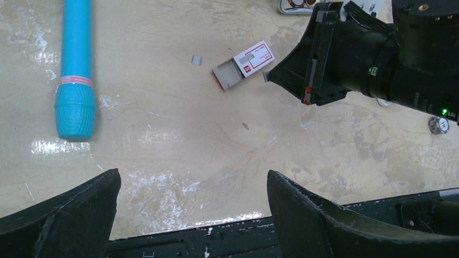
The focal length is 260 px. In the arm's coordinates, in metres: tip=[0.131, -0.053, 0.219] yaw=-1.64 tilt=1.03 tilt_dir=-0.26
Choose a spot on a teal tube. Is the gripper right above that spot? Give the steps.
Teal tube: pixel (74, 102)
Spot straight below the gripper: (151, 174)
Error right in the picture: about -0.094 m
Error up in the picture: about 0.079 m
Picture right, in the arm's axes = (cos(yaw), sin(yaw)) = (cos(-1.64), sin(-1.64)) = (-0.069, -0.998)
Picture up, in the arm's axes = (-sin(yaw), cos(yaw)) = (0.998, -0.069)
Move = error right * picture right + error up * picture up = -0.094 * (-0.069, -0.998) + 0.079 * (0.998, -0.069) = (0.085, 0.088) m
Goal = tip + move = (0.131, -0.053) + (0.085, 0.088) = (0.216, 0.035) m
Distance to move = sqrt(0.085^2 + 0.088^2) = 0.122 m
Lined up (within 0.02 m)? 0.122 >= 0.02, so no
